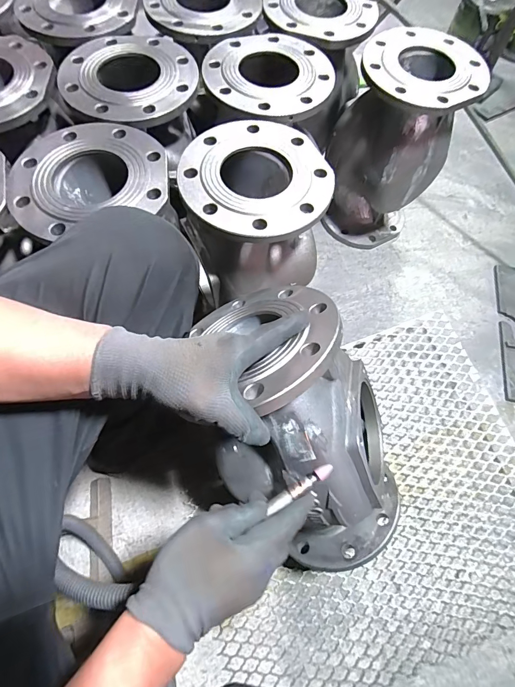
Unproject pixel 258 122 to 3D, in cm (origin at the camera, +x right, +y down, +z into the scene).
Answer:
(0.1, -32.8, 53.7)

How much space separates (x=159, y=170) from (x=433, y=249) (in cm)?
70.4

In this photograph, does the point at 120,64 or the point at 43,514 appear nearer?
the point at 43,514

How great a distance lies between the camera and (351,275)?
873mm

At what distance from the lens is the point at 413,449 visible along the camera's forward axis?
2.330ft

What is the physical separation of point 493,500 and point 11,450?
2.489 feet

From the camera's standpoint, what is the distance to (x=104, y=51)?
1.932 feet

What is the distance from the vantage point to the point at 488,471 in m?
0.675

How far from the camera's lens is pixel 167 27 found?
0.630 metres

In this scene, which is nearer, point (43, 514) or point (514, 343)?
point (43, 514)

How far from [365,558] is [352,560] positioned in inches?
0.73

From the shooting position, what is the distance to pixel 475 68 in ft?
2.000

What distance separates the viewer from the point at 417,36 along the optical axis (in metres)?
0.636

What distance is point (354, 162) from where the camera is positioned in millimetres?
750

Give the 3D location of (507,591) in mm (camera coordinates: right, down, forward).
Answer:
(429, 424, 621)

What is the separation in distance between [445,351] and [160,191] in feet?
1.998

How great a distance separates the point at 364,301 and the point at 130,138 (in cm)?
57.6

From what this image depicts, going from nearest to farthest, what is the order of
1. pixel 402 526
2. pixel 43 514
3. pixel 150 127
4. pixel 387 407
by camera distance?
pixel 43 514, pixel 150 127, pixel 402 526, pixel 387 407

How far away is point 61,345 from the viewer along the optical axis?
282 mm

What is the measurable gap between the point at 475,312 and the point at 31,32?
1019 mm

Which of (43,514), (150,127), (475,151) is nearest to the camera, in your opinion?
(43,514)

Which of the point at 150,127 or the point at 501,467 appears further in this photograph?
the point at 501,467

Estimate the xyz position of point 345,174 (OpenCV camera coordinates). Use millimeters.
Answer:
(190, -364, 781)
